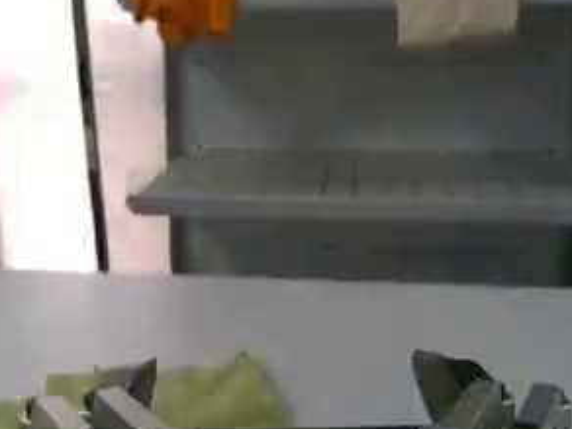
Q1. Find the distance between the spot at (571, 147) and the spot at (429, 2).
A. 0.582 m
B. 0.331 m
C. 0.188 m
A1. A

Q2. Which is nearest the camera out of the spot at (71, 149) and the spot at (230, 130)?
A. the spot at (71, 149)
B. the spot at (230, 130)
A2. B

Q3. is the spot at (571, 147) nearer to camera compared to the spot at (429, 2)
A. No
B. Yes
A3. A

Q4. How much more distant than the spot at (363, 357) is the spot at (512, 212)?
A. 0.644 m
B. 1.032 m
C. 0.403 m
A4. A

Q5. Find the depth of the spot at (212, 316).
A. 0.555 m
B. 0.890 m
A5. A

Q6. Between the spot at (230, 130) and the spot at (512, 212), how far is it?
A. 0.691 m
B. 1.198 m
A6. A

